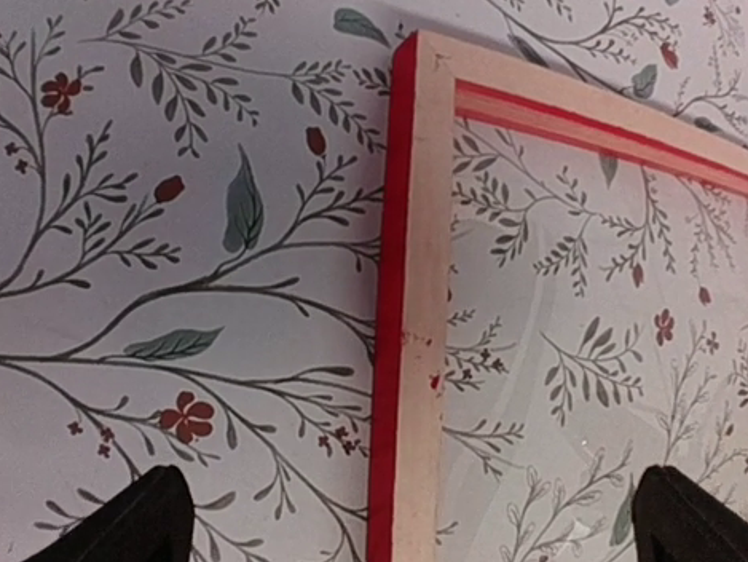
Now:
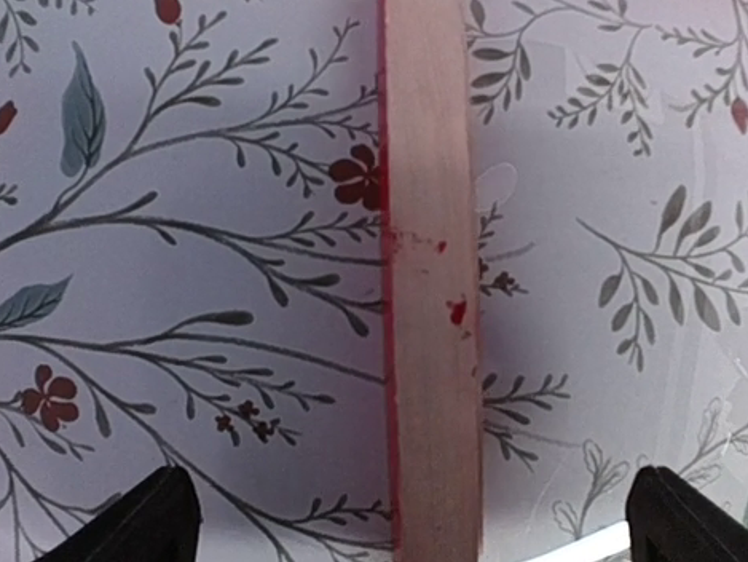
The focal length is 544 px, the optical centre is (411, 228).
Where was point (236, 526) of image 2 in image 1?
[318, 514]
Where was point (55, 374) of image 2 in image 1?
[196, 399]
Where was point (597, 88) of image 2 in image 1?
[561, 252]
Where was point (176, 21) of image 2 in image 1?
[321, 154]
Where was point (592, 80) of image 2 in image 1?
[559, 246]
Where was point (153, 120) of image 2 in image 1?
[300, 225]
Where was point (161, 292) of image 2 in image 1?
[294, 348]
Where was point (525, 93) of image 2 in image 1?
[523, 250]
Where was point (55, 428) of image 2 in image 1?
[187, 441]
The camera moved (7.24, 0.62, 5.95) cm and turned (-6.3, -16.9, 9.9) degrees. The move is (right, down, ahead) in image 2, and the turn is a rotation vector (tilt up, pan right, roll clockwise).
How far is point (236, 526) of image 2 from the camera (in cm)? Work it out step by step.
In image 1: (318, 514)
Lens distortion: too large to triangulate
Depth ≈ 10.7 cm
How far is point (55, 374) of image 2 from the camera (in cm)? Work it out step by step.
In image 1: (196, 399)
Lens distortion: too large to triangulate
Depth ≈ 10.4 cm
